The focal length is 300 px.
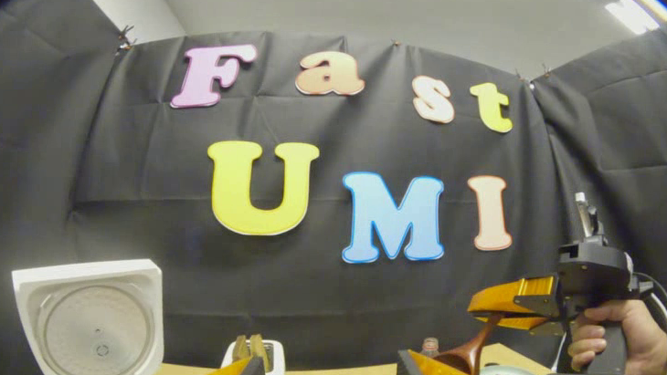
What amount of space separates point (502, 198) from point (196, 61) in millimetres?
1356

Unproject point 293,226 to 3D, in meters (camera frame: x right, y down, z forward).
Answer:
(-0.125, 0.139, 0.902)

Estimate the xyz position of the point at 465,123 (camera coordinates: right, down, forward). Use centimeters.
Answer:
(52.4, -30.9, 106.9)

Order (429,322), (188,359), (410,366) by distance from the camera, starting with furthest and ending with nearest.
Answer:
(429,322), (188,359), (410,366)

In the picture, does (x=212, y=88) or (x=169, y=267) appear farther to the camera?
(x=212, y=88)

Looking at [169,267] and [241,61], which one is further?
[241,61]

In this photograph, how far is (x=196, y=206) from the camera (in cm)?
85.7

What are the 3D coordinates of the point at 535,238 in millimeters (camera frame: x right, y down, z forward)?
(816, 194, 953)

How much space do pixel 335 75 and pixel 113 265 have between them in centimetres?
100.9

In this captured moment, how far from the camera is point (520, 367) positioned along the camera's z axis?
63.7 cm

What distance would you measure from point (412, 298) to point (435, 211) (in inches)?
13.79

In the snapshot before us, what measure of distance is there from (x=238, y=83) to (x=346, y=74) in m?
0.409

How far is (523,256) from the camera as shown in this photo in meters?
0.967

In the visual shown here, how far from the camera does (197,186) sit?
34.41 inches

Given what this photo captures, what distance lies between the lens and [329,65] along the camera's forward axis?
1062 mm

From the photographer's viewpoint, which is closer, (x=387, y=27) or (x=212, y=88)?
(x=212, y=88)

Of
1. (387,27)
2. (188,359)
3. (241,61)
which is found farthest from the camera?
(387,27)

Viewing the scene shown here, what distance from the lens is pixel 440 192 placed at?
3.223 feet

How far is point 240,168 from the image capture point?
0.911 metres

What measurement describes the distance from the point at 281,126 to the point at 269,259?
50.9 centimetres

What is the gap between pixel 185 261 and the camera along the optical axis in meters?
0.804

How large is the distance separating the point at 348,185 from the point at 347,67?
0.548m

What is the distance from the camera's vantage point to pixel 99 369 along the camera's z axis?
0.268 metres
